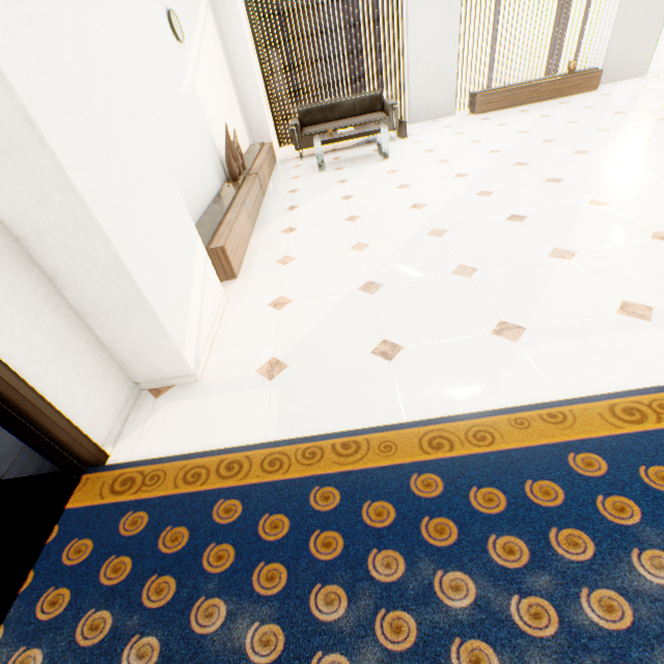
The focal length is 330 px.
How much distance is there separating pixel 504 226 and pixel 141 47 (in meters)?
3.66

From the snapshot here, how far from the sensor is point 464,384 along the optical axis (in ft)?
5.91

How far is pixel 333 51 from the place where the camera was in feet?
164

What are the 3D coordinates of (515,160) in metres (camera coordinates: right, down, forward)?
(2.43, -2.28, 4.41)

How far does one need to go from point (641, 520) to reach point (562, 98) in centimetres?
860

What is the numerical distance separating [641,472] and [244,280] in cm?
294

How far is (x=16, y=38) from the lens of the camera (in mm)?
1242

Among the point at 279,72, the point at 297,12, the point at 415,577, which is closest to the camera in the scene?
the point at 415,577

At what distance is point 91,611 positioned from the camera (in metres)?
1.28

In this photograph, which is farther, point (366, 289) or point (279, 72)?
point (279, 72)

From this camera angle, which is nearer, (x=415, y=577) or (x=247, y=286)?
(x=415, y=577)

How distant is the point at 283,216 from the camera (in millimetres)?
4285

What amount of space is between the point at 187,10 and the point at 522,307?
5.52 meters

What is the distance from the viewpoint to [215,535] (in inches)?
55.7

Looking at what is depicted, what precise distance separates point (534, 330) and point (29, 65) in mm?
2708

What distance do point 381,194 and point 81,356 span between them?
3.71m

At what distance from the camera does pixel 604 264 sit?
239 centimetres

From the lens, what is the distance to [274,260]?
334 cm

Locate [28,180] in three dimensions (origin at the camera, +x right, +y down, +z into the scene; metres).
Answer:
(-1.26, -0.63, 1.38)

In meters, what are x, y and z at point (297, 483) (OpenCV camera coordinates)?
(-0.16, 0.70, 1.53)

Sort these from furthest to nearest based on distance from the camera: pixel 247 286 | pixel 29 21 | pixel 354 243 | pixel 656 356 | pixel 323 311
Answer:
pixel 354 243 → pixel 247 286 → pixel 323 311 → pixel 656 356 → pixel 29 21

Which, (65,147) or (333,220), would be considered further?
(333,220)

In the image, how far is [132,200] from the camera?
1795 millimetres
